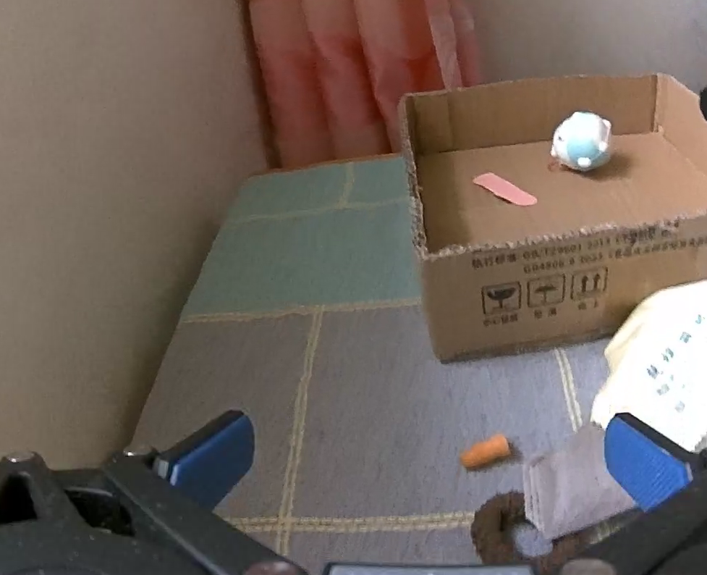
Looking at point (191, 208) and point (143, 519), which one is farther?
point (191, 208)

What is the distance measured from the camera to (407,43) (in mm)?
709

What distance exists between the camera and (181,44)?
47.4cm

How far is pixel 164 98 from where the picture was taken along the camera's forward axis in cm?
43.9

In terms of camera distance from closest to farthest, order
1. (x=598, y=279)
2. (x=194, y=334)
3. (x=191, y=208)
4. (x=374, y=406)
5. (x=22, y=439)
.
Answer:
(x=22, y=439)
(x=598, y=279)
(x=374, y=406)
(x=194, y=334)
(x=191, y=208)

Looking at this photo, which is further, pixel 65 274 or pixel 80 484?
pixel 65 274

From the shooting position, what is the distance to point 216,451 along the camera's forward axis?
12.0 cm

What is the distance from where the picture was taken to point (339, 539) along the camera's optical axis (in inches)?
9.21

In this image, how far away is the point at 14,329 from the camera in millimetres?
237

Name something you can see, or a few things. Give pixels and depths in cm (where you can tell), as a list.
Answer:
- brown ring [498, 526]
- orange plug [484, 450]: 24.5 cm

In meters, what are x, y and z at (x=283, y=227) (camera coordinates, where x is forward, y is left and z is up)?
(0.454, 0.060, 0.051)

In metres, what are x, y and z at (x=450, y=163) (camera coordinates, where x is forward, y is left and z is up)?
(0.462, -0.084, 0.110)

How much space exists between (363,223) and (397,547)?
10.60 inches

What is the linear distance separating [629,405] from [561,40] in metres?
1.07

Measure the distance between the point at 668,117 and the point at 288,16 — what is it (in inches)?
19.85

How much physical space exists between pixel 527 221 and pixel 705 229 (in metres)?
0.14

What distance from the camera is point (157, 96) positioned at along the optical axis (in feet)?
1.39

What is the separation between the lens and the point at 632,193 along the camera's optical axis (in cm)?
37.3
